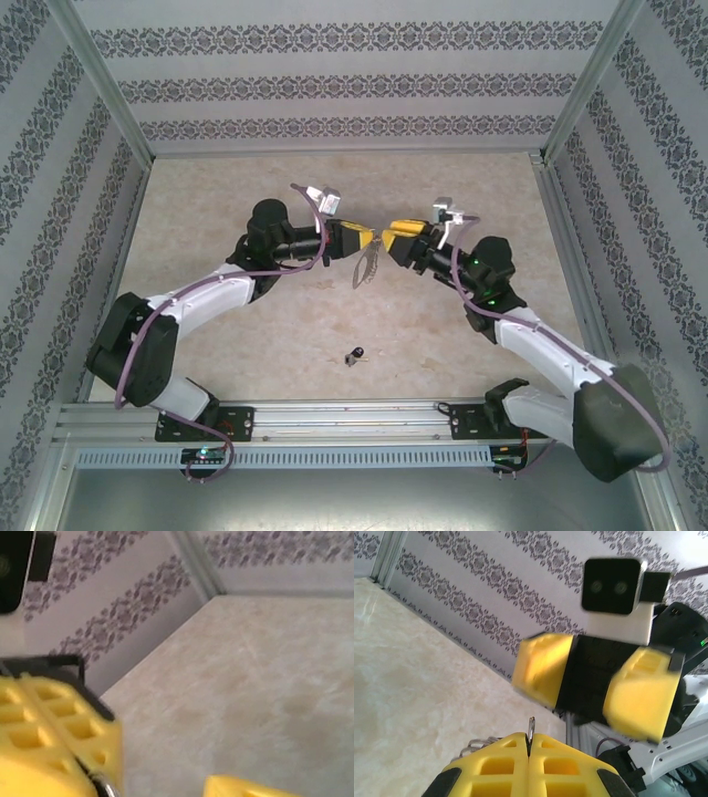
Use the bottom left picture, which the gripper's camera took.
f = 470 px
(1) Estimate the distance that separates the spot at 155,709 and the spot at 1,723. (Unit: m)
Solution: ~0.547 m.
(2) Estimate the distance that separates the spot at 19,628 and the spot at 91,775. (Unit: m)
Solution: ~0.084 m.
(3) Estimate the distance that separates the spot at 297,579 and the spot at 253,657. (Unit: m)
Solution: ~0.191 m.
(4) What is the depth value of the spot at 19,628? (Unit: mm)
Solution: ~187 mm.
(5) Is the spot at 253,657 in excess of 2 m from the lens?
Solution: No.
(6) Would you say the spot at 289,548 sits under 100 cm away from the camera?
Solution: Yes.
